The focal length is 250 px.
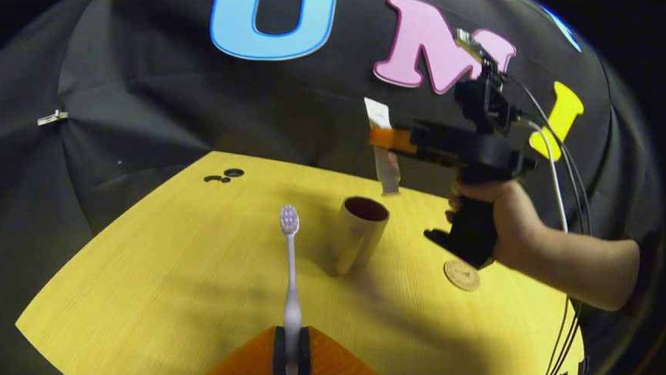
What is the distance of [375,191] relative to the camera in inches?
25.44

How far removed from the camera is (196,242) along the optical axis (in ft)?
1.09

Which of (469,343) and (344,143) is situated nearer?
(469,343)

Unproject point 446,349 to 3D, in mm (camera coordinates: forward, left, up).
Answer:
(239, -169, -236)

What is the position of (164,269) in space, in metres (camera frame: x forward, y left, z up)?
(0.264, 0.234, -0.123)

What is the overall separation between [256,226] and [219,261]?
0.11 m

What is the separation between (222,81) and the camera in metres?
0.52

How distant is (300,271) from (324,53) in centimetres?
50.4

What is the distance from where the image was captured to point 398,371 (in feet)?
0.67

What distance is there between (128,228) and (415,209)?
63.9 cm

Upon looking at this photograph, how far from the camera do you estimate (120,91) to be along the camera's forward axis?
428 mm

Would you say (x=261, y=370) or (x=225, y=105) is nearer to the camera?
(x=261, y=370)

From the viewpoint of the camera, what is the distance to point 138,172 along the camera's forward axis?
0.55 meters

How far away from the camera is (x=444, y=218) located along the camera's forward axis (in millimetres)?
592

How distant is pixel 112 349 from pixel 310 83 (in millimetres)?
651

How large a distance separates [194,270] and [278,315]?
0.457ft

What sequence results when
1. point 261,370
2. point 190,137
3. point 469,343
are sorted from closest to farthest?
1. point 261,370
2. point 469,343
3. point 190,137

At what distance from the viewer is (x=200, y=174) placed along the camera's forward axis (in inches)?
21.41

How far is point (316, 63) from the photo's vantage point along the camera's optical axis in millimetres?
493

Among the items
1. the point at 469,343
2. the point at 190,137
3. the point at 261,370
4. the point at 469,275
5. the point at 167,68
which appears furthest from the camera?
the point at 190,137

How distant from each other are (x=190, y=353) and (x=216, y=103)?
24.53 inches

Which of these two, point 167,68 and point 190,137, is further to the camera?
point 190,137

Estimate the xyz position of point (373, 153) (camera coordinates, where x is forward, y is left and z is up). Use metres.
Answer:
(0.644, -0.109, 0.104)
